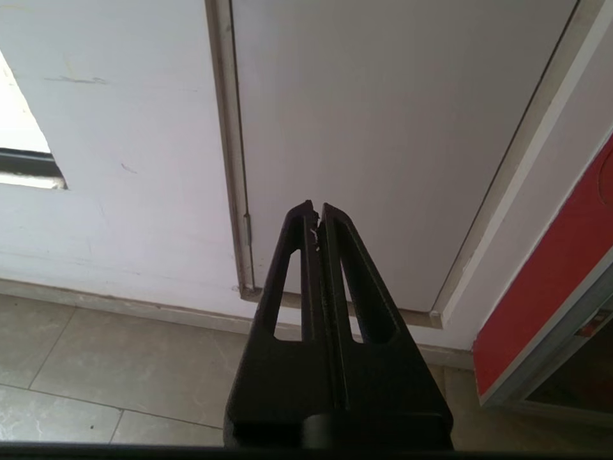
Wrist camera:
- please estimate depth for the spot at pixel <430, 293>
- 111.6 cm
- please estimate depth for the spot at pixel <169, 199>
- 95.0 cm
- please estimate depth for the spot at pixel <534, 74>
- 69.0 cm
- please estimate depth for the spot at pixel <39, 205>
- 103.1 cm
- please estimate depth for the spot at pixel <32, 200>
- 102.0 cm
- please estimate depth for the spot at pixel <531, 291>
- 88.2 cm
- Distance of the spot at pixel <441, 333> from the lens?
- 118.0 cm
- How much is the distance from the spot at pixel <430, 293> to the spot at pixel <169, 199>?
- 70.1 cm
